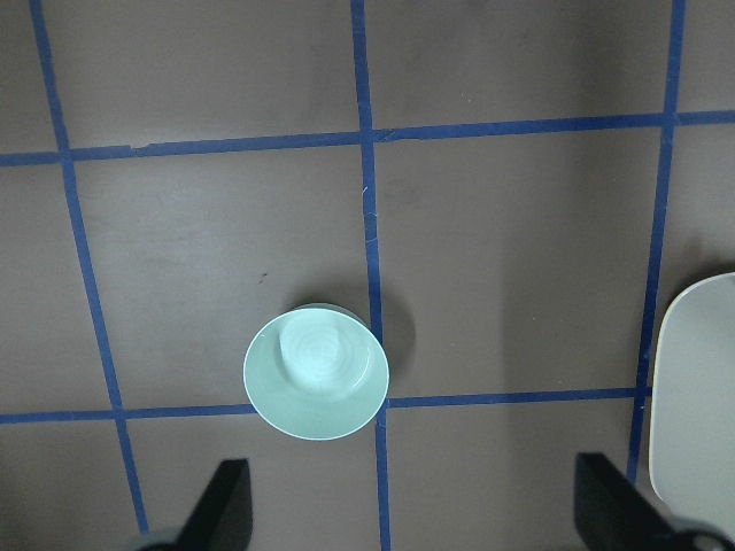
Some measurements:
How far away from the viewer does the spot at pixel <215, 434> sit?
Around 20.0 inches
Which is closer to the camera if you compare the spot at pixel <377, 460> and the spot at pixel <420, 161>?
The spot at pixel <420, 161>
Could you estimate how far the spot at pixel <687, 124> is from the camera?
Around 16.4 inches
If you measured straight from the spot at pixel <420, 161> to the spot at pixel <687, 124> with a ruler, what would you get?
Around 8.3 inches
